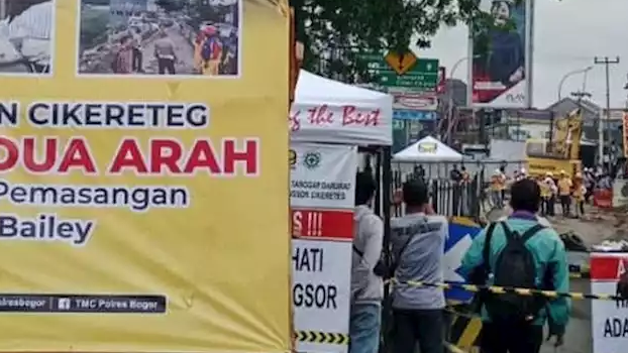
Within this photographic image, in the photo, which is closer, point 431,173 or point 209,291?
point 209,291

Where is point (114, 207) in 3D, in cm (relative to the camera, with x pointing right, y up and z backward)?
(-107, -16, -743)

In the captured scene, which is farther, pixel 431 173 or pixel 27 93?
pixel 431 173

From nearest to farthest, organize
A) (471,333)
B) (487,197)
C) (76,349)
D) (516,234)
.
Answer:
(76,349) < (516,234) < (471,333) < (487,197)

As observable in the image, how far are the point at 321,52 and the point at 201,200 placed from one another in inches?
541

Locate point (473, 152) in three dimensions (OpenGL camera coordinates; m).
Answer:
(7.09, 1.06, -61.22)

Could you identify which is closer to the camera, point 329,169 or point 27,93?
point 27,93

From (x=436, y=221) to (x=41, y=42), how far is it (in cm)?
422

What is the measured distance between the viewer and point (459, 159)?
28.2 meters

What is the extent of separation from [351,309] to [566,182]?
51367 mm

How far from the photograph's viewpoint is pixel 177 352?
7304mm

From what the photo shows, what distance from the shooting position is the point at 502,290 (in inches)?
366

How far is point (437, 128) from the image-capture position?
177ft

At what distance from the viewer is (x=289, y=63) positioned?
7.62 meters

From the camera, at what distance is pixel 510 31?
25346 mm

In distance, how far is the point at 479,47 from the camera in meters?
25.6

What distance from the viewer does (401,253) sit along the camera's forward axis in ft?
35.2

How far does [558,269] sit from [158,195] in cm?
325

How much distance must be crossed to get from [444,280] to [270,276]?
4369 millimetres

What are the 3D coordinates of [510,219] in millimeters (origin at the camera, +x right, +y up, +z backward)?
(1377, -301, -9647)

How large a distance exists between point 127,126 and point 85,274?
0.82 m

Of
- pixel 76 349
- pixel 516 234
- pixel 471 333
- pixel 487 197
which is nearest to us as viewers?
pixel 76 349

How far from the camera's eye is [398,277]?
10.7 m
